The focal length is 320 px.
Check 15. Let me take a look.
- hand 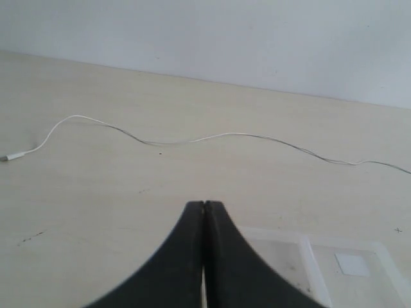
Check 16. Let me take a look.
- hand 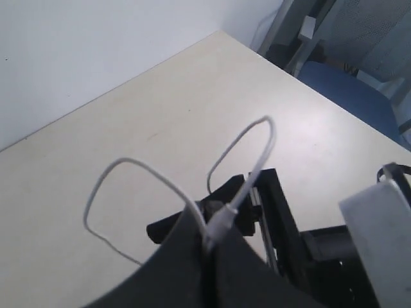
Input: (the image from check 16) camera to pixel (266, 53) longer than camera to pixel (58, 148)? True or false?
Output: True
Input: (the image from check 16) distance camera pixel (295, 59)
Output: Around 132.8 centimeters
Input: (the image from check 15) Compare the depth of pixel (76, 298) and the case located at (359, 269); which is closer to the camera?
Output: Pixel (76, 298)
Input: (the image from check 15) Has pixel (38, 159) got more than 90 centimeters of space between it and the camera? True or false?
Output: False
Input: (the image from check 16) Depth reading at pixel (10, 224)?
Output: Around 44.8 centimeters
